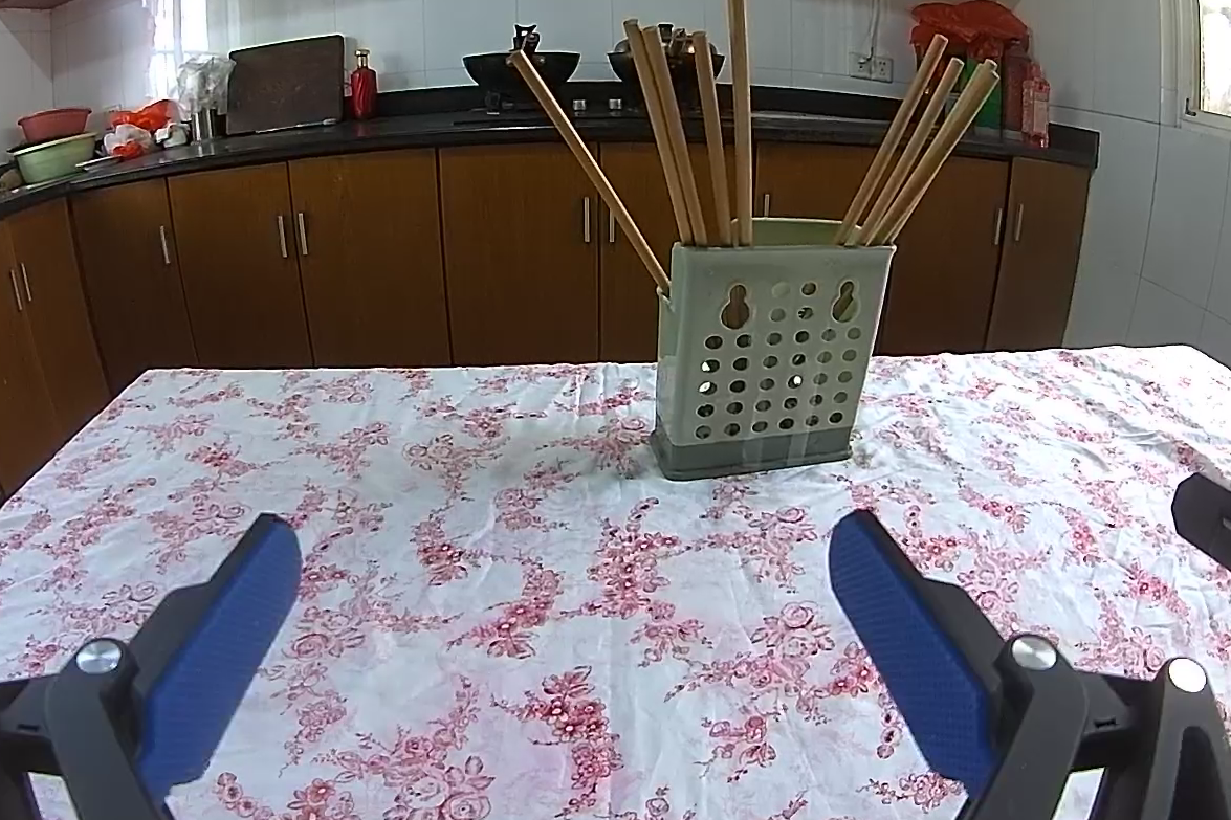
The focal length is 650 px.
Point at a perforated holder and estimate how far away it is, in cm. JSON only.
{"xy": [766, 333], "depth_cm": 35.2}
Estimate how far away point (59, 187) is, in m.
1.409
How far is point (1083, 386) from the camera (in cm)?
47.0
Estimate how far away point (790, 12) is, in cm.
186.3
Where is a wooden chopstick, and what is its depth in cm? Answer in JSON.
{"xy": [725, 228], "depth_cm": 32.1}
